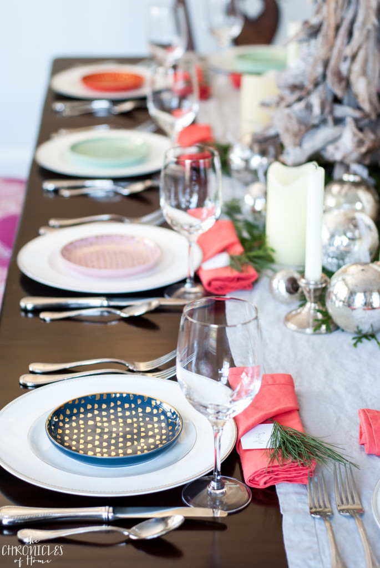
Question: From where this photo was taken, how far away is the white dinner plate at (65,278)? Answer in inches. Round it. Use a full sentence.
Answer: From the lens, the white dinner plate at (65,278) is about 59 in away.

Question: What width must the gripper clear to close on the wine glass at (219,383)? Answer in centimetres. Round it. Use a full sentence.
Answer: The true width of the wine glass at (219,383) is 8 cm.

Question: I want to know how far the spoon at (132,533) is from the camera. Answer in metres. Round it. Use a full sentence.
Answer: Seen from the camera, the spoon at (132,533) lies at a depth of 1.02 m.

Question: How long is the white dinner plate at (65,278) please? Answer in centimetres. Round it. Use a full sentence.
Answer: The true length of the white dinner plate at (65,278), not its pixel size, is 28 cm.

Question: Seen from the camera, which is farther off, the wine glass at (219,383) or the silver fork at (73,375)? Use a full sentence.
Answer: For the wine glass at (219,383) versus the silver fork at (73,375), the deeper object is the silver fork.

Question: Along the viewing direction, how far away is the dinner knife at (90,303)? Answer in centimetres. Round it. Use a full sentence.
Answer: The range from the camera to the dinner knife at (90,303) is 144 cm.

